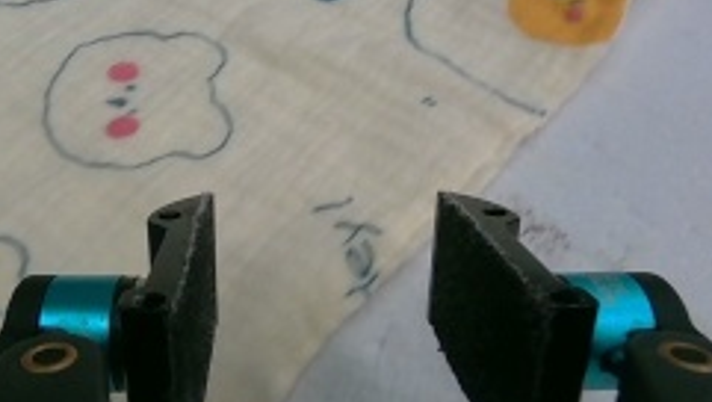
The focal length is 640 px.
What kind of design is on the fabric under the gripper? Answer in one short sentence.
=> It has cartoon animal faces drawn in simple outlines.
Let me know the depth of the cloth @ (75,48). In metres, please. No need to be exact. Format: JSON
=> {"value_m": 0.18}
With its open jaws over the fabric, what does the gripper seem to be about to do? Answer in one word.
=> Grasping
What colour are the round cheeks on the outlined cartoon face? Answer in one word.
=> Pink
